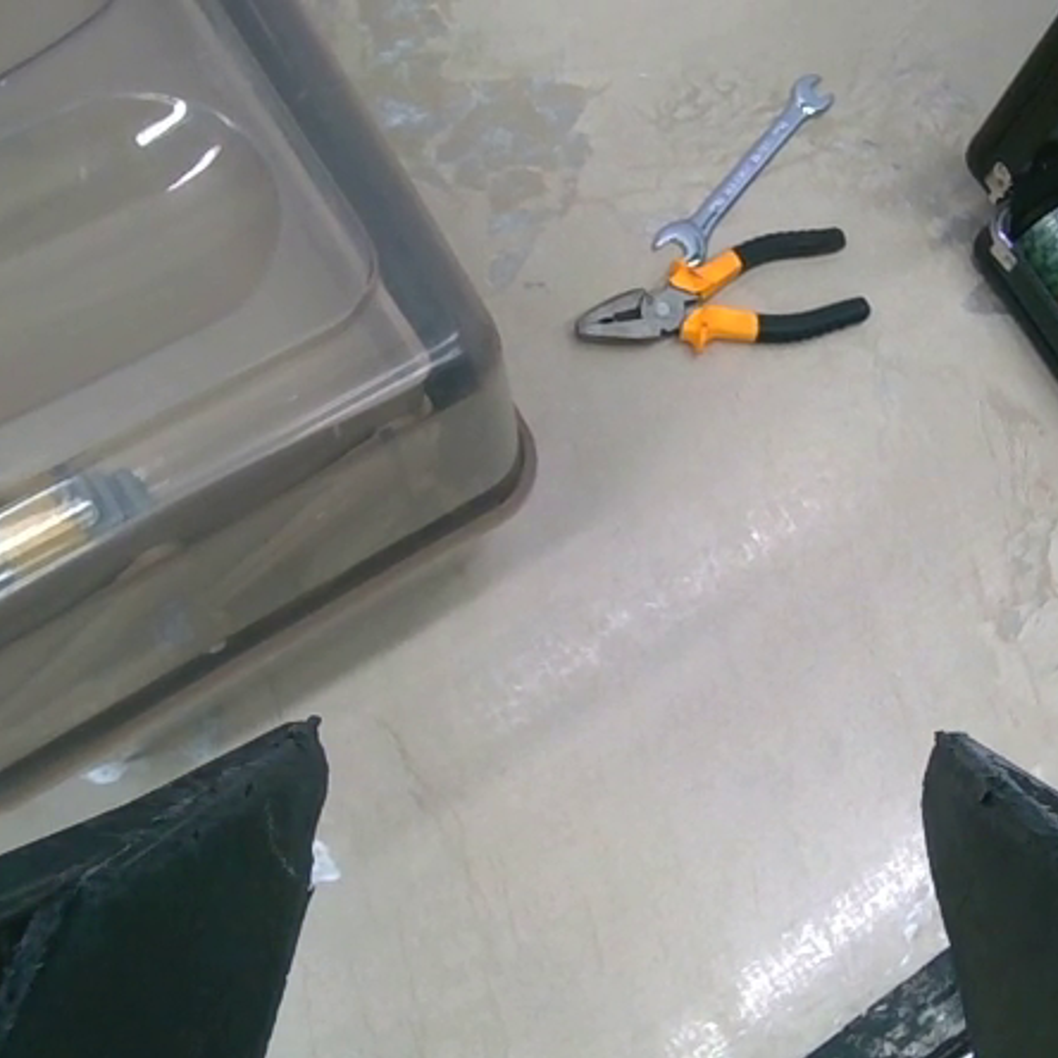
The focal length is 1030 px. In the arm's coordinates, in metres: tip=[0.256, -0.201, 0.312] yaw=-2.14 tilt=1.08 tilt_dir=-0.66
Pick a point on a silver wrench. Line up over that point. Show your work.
Silver wrench: at (689, 232)
Going straight down, the gripper lands at: (543, 798)
Gap right in the picture ≈ 0.061 m
Gap up in the picture ≈ 0.268 m
Picture right, in the arm's axes = (cos(yaw), sin(yaw)) = (cos(-2.14), sin(-2.14)) = (-0.539, -0.842)
Picture up, in the arm's axes = (-sin(yaw), cos(yaw)) = (0.842, -0.539)
Move = gap right × picture right + gap up × picture up = 0.061 × (-0.539, -0.842) + 0.268 × (0.842, -0.539) = (0.193, -0.196) m
Goal = tip + move = (0.256, -0.201) + (0.193, -0.196) = (0.449, -0.397) m
Length of the move = √(0.193² + (-0.196)²) = 0.275 m
Already lined up (within 0.02 m)? 0.275 ≥ 0.02, so no
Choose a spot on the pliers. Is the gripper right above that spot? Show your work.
Pliers: at (668, 310)
Going straight down, the gripper lands at: (543, 798)
Gap right in the picture ≈ 0.050 m
Gap up in the picture ≈ 0.221 m
Picture right, in the arm's axes = (cos(yaw), sin(yaw)) = (cos(-2.14), sin(-2.14)) = (-0.539, -0.842)
Picture up, in the arm's axes = (-sin(yaw), cos(yaw)) = (0.842, -0.539)
Move = gap right × picture right + gap up × picture up = 0.050 × (-0.539, -0.842) + 0.221 × (0.842, -0.539) = (0.159, -0.161) m
Goal = tip + move = (0.256, -0.201) + (0.159, -0.161) = (0.415, -0.362) m
Length of the move = √(0.159² + (-0.161)²) = 0.226 m
Lined up (within 0.02 m)? 0.226 ≥ 0.02, so no
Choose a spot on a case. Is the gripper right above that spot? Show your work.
Case: at (86, 399)
Going straight down, the gripper lands at: (543, 798)
Gap right in the picture ≈ -0.114 m
Gap up in the picture ≈ 0.082 m
Picture right, in the arm's axes = (cos(yaw), sin(yaw)) = (cos(-2.14), sin(-2.14)) = (-0.539, -0.842)
Picture up, in the arm's axes = (-sin(yaw), cos(yaw)) = (0.842, -0.539)
Move = gap right × picture right + gap up × picture up = -0.114 × (-0.539, -0.842) + 0.082 × (0.842, -0.539) = (0.130, 0.052) m
Goal = tip + move = (0.256, -0.201) + (0.130, 0.052) = (0.386, -0.149) m
Length of the move = √(0.130² + 0.052²) = 0.140 m
Lined up (within 0.02 m)? 0.140 ≥ 0.02, so no
